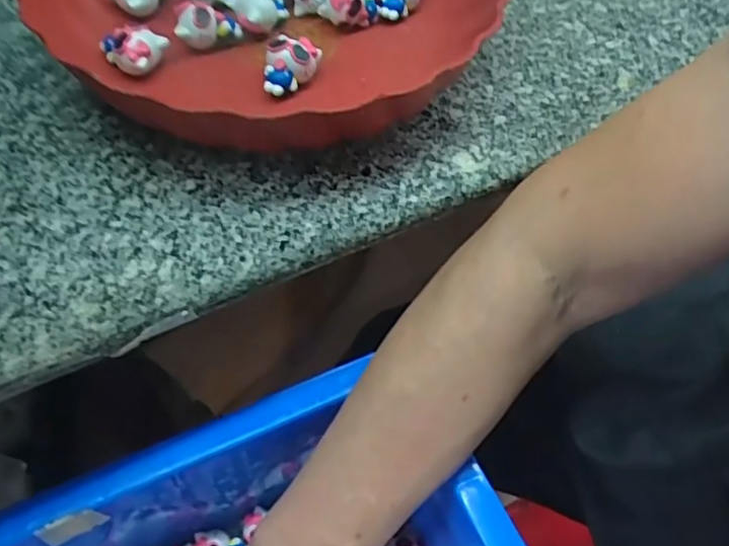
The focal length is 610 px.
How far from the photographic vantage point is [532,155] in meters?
0.313

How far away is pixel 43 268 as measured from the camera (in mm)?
256

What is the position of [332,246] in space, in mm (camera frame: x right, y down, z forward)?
(-15, -12, 275)

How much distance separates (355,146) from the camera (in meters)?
0.303

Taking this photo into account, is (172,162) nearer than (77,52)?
Yes

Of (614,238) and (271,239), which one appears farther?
(271,239)

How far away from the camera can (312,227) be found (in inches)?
10.88

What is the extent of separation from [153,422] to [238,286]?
0.651 m

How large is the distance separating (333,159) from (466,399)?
131 mm

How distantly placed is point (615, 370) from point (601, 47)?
198mm

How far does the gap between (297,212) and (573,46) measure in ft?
0.682

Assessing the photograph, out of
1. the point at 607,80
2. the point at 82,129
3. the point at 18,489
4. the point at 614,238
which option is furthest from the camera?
the point at 18,489

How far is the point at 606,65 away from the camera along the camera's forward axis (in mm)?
357

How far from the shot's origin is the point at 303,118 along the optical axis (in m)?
0.250

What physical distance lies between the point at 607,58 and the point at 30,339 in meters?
0.337

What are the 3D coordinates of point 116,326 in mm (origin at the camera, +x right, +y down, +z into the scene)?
(-99, 21, 244)

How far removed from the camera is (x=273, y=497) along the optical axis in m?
0.409

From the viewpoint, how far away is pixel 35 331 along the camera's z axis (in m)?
0.239

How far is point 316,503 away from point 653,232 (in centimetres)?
19.3

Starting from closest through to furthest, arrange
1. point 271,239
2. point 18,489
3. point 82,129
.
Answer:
point 271,239 < point 82,129 < point 18,489

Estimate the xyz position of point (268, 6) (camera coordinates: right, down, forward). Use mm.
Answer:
(-54, -149, 343)

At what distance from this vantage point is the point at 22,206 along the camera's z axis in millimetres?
274
